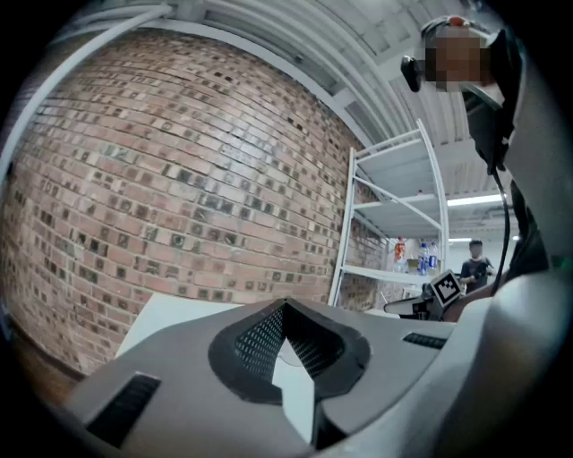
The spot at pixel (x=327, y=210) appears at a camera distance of 87.8 centimeters.
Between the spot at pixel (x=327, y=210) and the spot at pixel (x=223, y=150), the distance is 70.2 centimeters.
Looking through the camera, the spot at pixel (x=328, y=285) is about 81.6 centimeters away.
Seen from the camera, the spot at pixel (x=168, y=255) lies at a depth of 40.5 centimeters.
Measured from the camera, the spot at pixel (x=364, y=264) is 125.7 centimeters away.
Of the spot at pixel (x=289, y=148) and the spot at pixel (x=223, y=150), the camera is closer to the spot at pixel (x=223, y=150).
